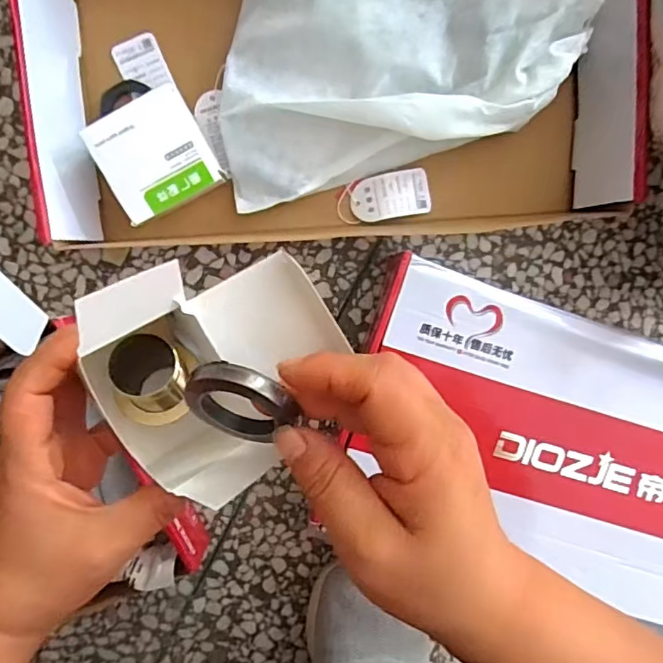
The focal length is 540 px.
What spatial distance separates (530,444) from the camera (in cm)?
40.4

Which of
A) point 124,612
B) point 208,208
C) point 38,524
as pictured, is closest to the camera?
point 38,524

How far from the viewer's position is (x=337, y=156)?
1.369ft

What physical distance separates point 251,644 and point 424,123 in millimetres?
459

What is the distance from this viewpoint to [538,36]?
0.377m

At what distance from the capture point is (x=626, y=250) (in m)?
0.454

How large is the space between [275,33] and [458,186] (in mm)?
181

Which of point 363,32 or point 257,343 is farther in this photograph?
point 363,32

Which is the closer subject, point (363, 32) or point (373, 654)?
point (363, 32)

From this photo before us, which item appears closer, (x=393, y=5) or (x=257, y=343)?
(x=257, y=343)

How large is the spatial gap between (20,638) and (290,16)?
40.1cm

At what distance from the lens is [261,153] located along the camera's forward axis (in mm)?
411

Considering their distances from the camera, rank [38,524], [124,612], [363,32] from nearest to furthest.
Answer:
1. [38,524]
2. [363,32]
3. [124,612]

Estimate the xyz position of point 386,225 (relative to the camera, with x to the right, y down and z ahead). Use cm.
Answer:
(4.4, -8.6, 43.6)

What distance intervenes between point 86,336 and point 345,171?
0.856 ft

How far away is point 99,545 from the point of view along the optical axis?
0.776 feet

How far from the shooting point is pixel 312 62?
0.389 metres

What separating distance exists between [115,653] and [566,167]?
566 mm

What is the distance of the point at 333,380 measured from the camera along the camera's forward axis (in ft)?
0.626

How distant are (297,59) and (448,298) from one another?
0.670ft

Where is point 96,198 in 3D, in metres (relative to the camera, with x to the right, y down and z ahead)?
(-0.183, -0.104, 0.420)

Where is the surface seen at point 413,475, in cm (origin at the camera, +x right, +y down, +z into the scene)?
(2.8, 5.0, 18.6)

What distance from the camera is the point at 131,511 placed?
0.245m
